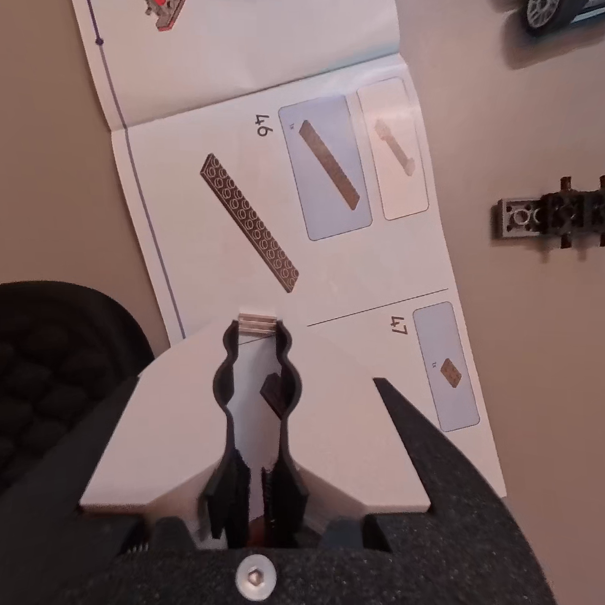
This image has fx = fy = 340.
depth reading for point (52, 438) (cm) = 11.4
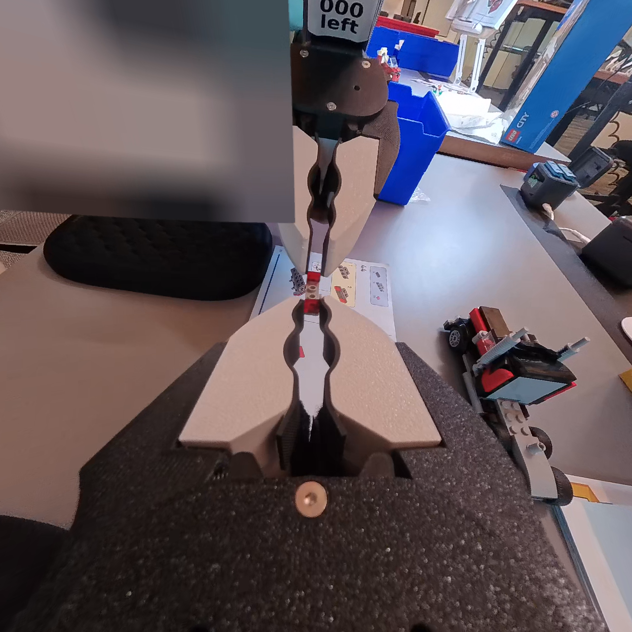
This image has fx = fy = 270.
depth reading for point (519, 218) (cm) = 42.8
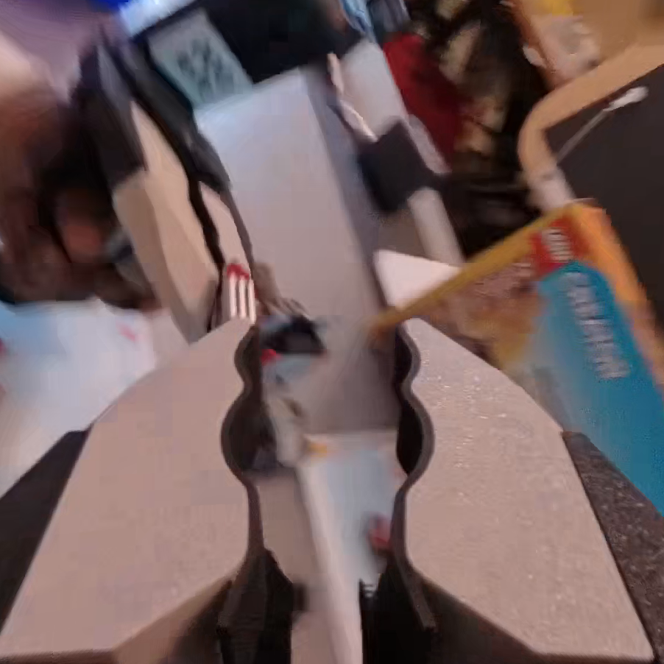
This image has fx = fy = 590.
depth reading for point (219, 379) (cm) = 10.6
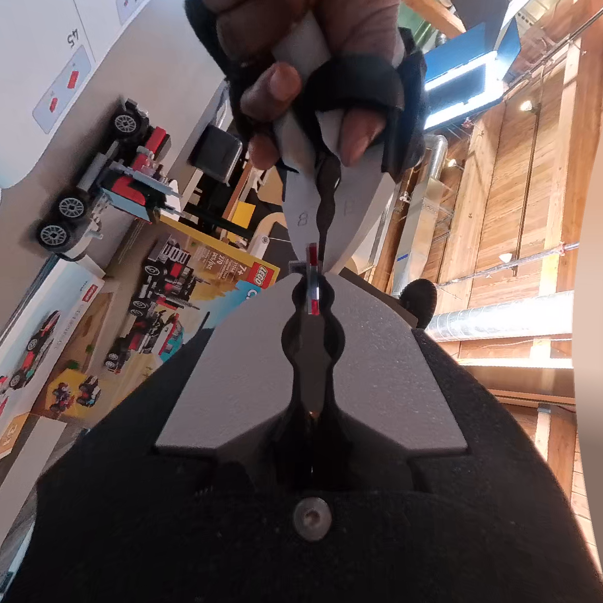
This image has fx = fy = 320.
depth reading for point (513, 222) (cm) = 351.3
